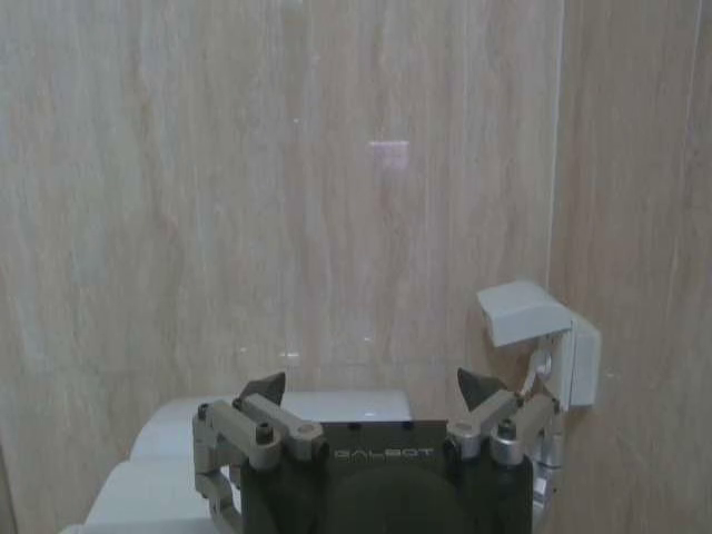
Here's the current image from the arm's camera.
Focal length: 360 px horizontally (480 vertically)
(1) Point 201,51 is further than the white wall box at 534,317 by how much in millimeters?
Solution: roughly 80 millimeters
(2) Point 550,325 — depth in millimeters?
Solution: roughly 516 millimeters
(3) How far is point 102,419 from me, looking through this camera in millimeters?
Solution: roughly 699 millimeters
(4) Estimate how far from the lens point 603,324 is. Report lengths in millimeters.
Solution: roughly 508 millimeters
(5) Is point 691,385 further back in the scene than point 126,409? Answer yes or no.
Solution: no
